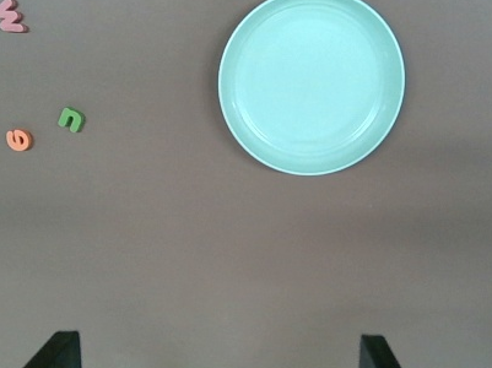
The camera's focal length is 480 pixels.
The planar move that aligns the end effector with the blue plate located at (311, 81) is 7.5 centimetres to the right and 11.7 centimetres up.
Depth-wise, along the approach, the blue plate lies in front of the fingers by 37.8 centimetres.
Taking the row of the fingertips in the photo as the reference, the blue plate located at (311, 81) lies above it.
